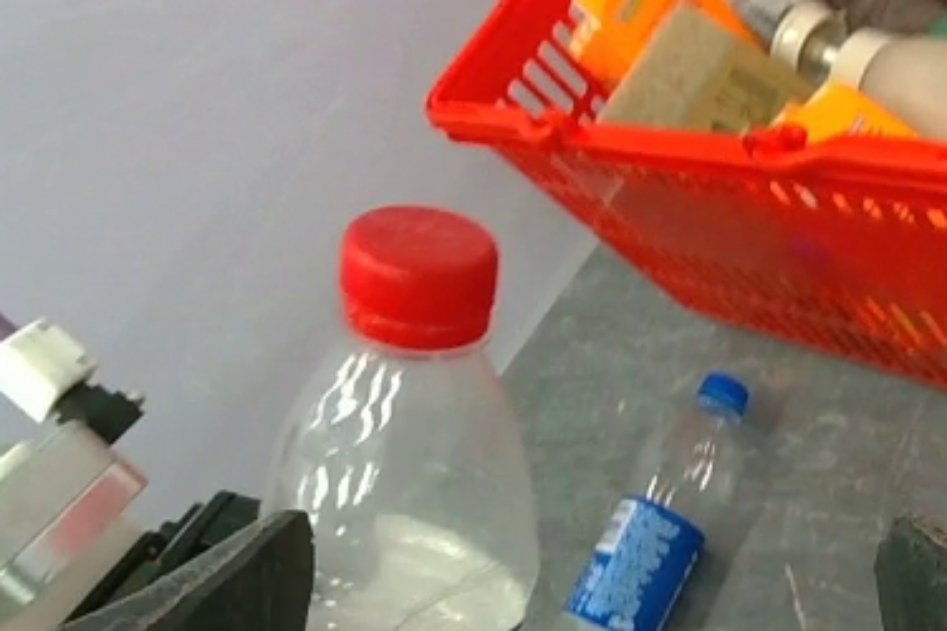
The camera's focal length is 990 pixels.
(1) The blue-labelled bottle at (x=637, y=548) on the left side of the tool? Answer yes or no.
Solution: no
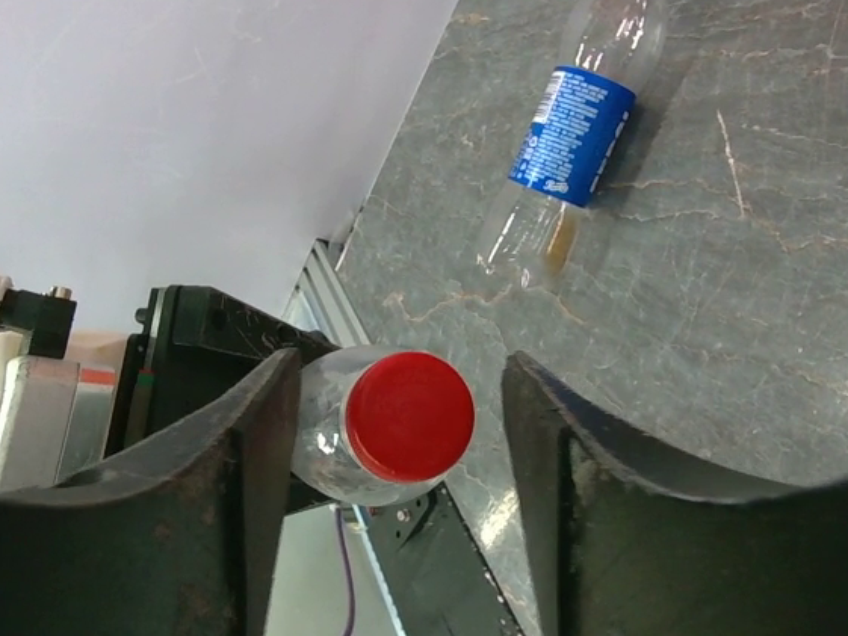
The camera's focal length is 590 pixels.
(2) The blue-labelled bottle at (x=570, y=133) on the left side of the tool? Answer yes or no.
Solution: no
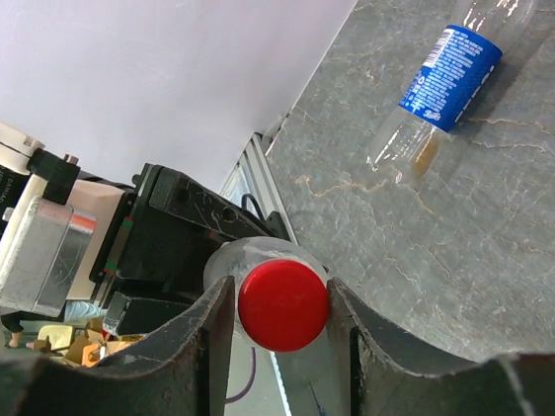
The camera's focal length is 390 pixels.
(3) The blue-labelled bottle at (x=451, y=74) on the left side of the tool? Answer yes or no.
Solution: no
